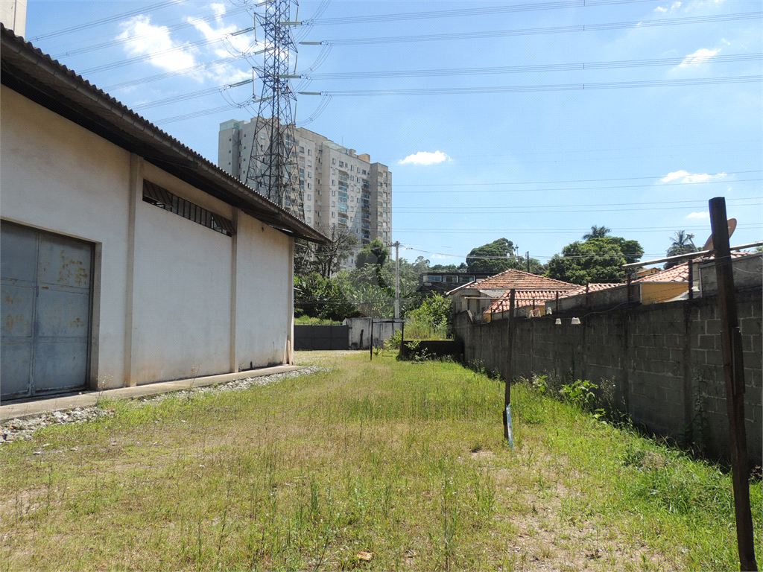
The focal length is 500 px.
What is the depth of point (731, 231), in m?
3.729
